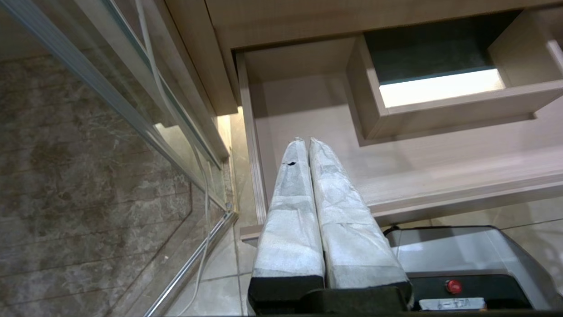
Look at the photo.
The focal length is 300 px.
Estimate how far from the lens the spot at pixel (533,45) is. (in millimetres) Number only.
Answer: 660
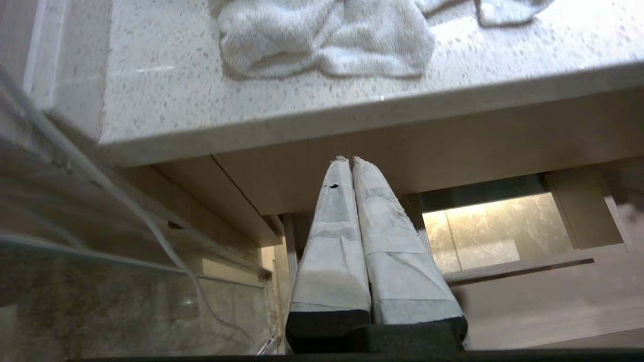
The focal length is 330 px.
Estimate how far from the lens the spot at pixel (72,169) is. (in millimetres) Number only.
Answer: 208
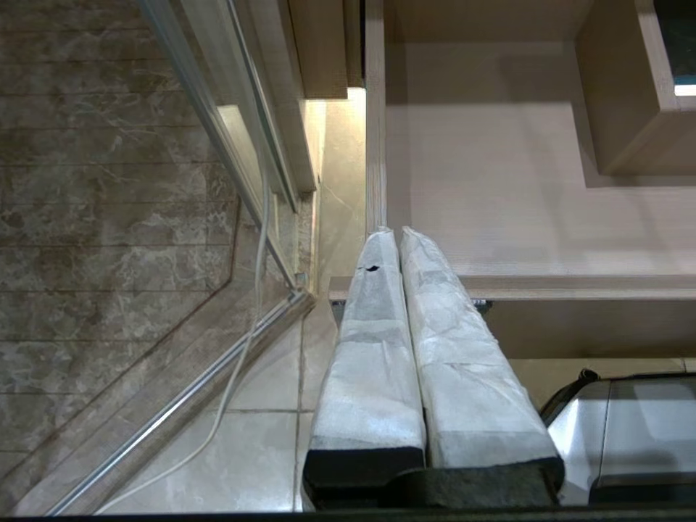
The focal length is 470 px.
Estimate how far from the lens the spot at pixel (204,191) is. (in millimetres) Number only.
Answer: 819
